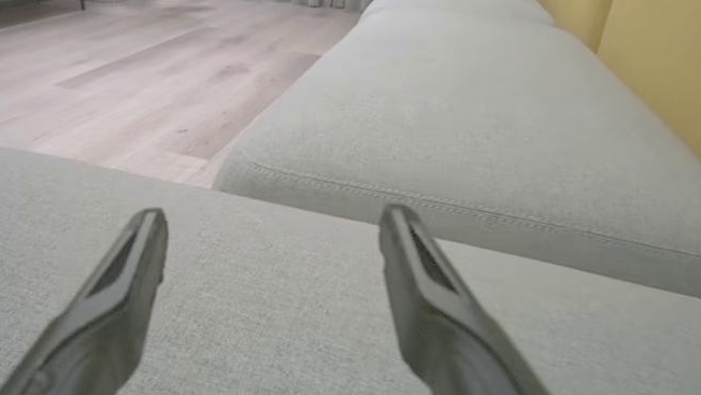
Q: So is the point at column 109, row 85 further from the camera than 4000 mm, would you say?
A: No.
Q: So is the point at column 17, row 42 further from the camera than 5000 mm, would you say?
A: No.
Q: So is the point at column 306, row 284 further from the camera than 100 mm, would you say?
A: Yes.
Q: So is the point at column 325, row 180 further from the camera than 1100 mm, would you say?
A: No.
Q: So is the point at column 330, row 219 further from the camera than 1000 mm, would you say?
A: No.
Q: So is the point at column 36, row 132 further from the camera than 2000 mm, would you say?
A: No.
